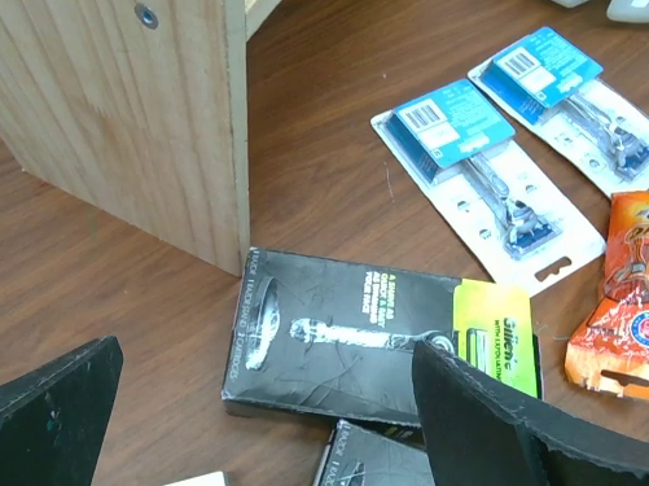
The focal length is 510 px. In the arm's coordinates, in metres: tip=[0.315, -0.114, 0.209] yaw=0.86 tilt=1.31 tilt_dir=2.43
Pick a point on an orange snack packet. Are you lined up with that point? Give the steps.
Orange snack packet: pixel (627, 350)
Spot straight below the gripper: (266, 443)
Gap right in the image ≈ 0.242 m
Gap up in the image ≈ 0.056 m
Image right, in the arm's axes = (cos(yaw), sin(yaw)) = (cos(0.86), sin(0.86)) = (0.652, 0.758)
Image up, in the arm's axes = (-sin(yaw), cos(yaw)) = (-0.758, 0.652)
Move = gap right × image right + gap up × image up = 0.242 × (0.652, 0.758) + 0.056 × (-0.758, 0.652) = (0.115, 0.220) m
Goal = tip + move = (0.315, -0.114) + (0.115, 0.220) = (0.430, 0.106) m
Length of the move = √(0.115² + 0.220²) = 0.248 m
Lined up (within 0.02 m)? 0.248 ≥ 0.02, so no
